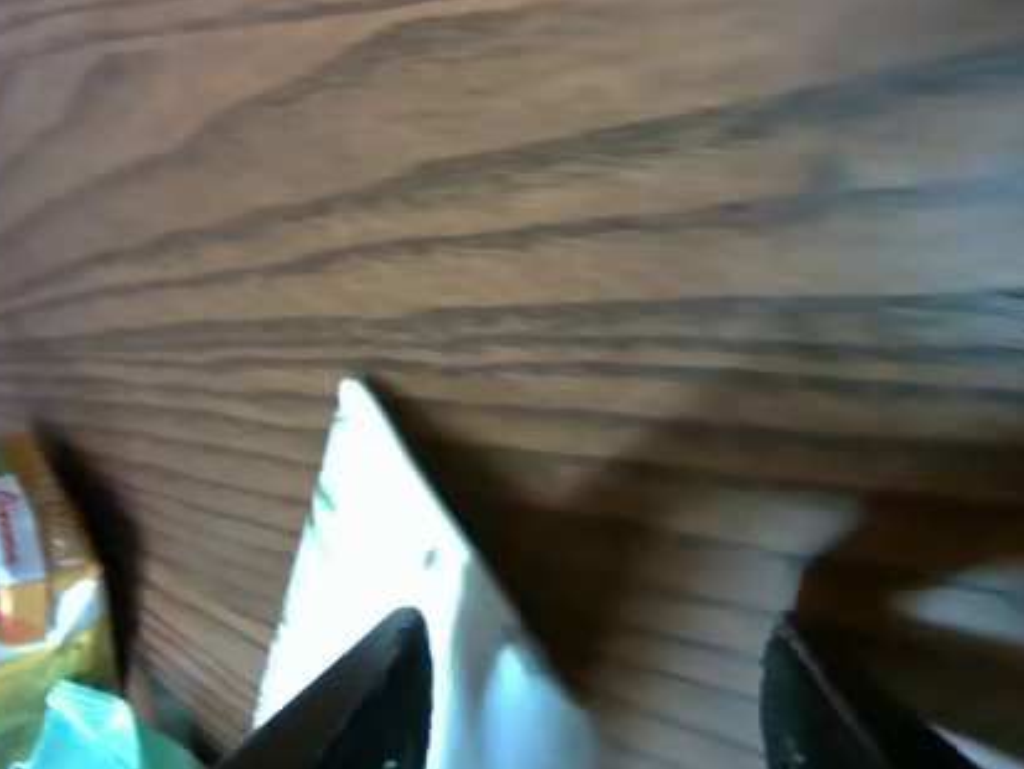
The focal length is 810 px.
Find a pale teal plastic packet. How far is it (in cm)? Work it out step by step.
Position in the image: (107, 762)
Opposite edges: (35, 745), (177, 745)
Apparent size = 177 − 35 = 142 px
Actual size ≈ 3.4 cm
Distance = focal length × actual size ÷ apparent size = 810 × 3.4 ÷ 142 = 19.4 cm
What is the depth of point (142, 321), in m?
0.17
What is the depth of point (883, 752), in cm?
6.2
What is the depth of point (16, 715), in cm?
20.1
